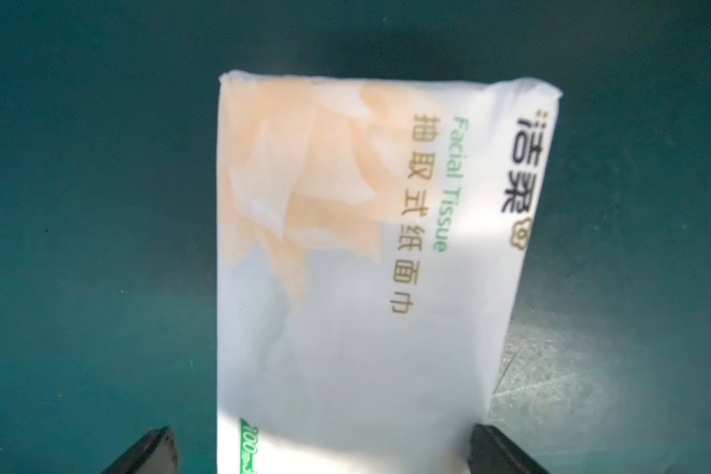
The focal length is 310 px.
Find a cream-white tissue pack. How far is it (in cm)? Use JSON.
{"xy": [380, 181], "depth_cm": 7.6}
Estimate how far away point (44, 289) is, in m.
0.17
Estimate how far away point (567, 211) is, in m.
0.12
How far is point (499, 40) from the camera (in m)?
0.11
